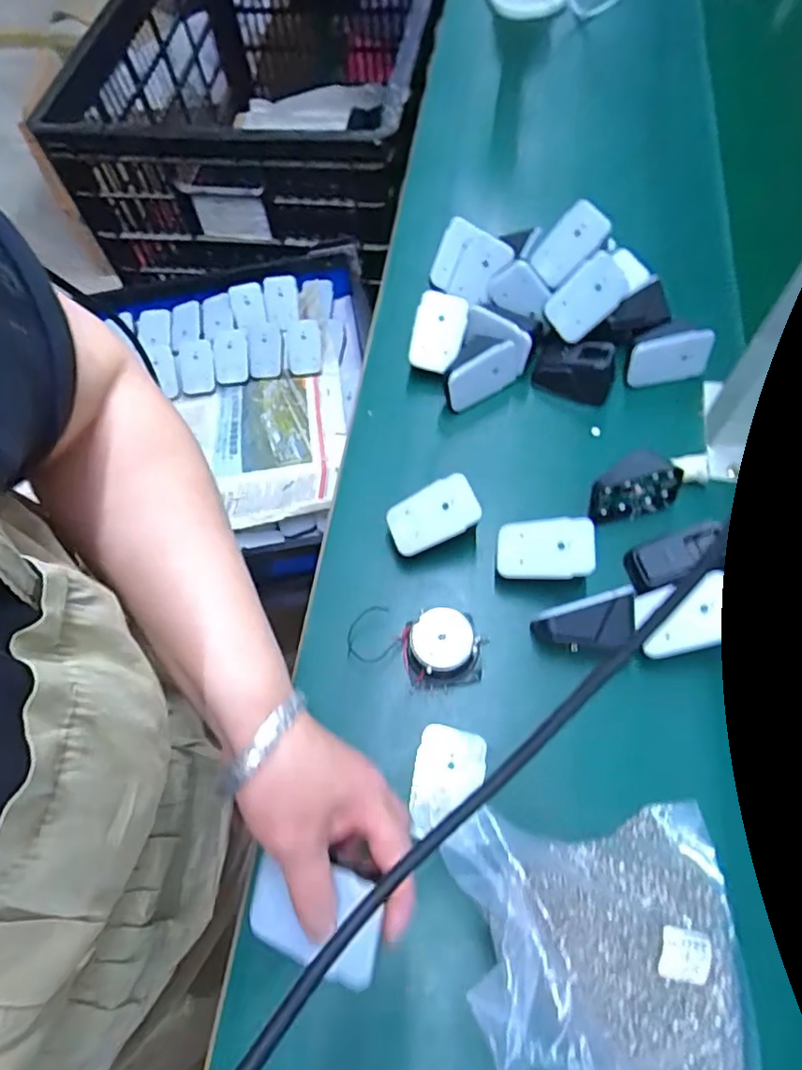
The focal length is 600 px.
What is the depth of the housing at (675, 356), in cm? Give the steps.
Opposite edges: (626, 361), (714, 344)
Real span ~ 7.8 cm
Span in pixels = sqrt((714 - 626)**2 + (361 - 344)**2) = 90 px
Distance = focal length * real span / span in pixels = 600 * 7.8 / 90 = 52.0 cm
